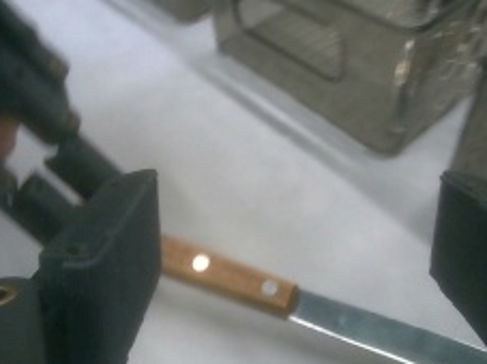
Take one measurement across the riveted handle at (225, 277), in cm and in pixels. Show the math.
Actual size ≈ 1.3 cm
Edge pixels: (220, 292), (232, 260)
Size in pixels = √((232 - 220)² + (292 - 260)²) = 34 px
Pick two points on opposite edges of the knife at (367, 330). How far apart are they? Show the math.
Actual size ≈ 1.3 cm
Edge pixels: (362, 347), (374, 313)
Size in pixels = √((374 - 362)² + (347 - 313)²) = 36 px
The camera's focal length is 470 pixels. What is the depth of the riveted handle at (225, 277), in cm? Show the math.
Depth = focal length · actual size / size in pixels = 470 · 1.3 / 34 = 18.0 cm
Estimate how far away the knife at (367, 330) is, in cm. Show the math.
Depth = focal length · actual size / size in pixels = 470 · 1.3 / 36 = 17.0 cm
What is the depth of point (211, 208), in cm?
23.0
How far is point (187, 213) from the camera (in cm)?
22.9
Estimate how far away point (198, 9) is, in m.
0.342
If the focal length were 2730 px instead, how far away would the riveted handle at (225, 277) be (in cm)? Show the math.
Depth = focal length · actual size / size in pixels = 2730 · 1.3 / 34 = 104.4 cm
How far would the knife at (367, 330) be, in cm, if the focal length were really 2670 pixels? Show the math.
Depth = focal length · actual size / size in pixels = 2670 · 1.3 / 36 = 96.4 cm
